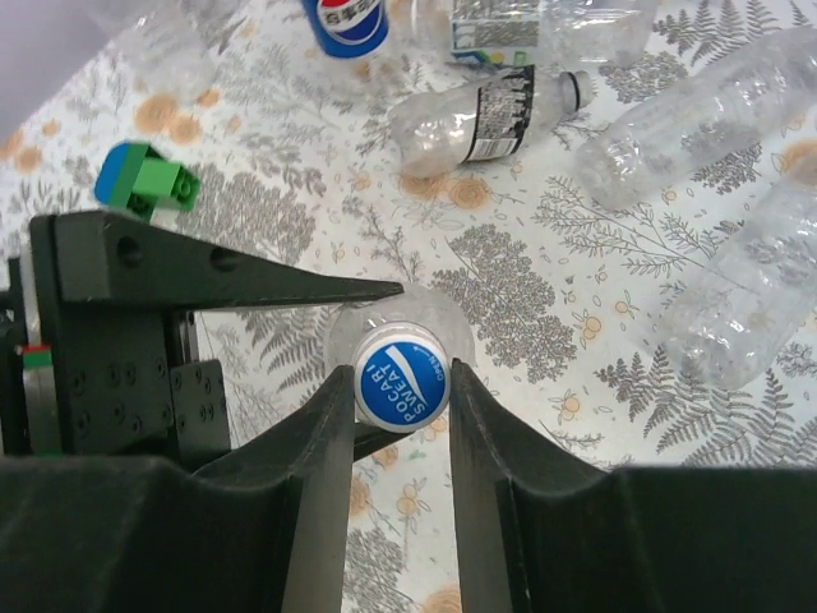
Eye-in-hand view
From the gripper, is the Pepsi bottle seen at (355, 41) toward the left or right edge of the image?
Left

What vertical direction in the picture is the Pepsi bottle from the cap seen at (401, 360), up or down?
Up

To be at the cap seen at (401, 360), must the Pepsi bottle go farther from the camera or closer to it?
Closer

